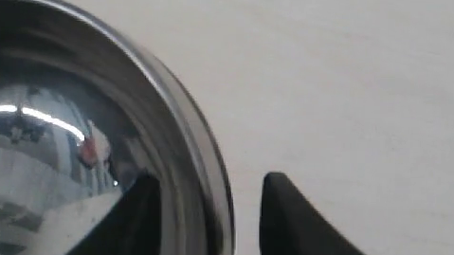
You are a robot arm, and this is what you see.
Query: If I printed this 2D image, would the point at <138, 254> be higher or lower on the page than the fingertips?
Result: Lower.
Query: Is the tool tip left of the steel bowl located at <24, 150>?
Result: No.
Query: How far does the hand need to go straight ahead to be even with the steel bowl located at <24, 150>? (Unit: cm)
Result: 3.4 centimeters.
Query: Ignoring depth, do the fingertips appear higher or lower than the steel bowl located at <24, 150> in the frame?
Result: Lower.
